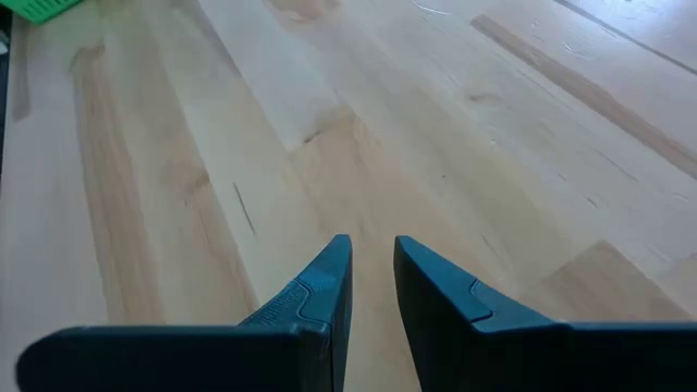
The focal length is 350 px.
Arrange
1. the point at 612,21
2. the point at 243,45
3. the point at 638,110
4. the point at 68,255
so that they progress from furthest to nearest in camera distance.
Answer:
the point at 243,45
the point at 68,255
the point at 612,21
the point at 638,110

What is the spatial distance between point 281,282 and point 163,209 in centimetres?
9.0

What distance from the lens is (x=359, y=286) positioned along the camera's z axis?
0.497 ft

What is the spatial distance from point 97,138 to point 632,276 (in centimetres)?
31.3

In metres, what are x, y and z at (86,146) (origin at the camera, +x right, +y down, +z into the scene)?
(-0.184, -0.034, 0.248)

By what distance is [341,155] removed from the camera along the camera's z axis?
18.7 cm

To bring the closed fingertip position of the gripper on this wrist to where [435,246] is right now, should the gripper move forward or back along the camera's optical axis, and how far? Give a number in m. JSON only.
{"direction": "forward", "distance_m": 0.042}

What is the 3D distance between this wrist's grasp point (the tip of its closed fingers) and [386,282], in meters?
0.04

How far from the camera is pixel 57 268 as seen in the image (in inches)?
7.91

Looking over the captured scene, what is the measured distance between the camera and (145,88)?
0.26 meters

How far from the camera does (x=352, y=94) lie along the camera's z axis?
20.6 cm

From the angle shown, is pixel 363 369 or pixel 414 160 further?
pixel 414 160

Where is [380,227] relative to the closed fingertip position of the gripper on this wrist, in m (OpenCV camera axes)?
(0.004, -0.004, 0.053)

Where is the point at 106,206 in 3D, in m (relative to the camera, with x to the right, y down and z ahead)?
(-0.147, 0.007, 0.215)

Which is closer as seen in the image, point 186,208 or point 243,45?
point 186,208

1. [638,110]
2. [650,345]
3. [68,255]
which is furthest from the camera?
[68,255]

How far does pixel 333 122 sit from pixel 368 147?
0.03 metres

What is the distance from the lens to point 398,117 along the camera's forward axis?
0.622 feet

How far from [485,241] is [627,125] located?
0.272ft

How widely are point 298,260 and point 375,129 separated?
0.08 meters

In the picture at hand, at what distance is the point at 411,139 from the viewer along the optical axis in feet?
0.59

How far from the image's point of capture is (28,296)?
19.6 cm

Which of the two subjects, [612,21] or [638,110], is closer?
[638,110]

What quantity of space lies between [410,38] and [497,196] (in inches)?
4.58

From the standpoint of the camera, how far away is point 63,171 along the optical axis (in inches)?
9.50

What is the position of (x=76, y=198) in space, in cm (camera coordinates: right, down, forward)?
(-17.3, 0.2, 22.5)

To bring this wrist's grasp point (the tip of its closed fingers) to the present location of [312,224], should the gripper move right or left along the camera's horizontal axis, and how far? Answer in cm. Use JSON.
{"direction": "left", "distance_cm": 2.8}
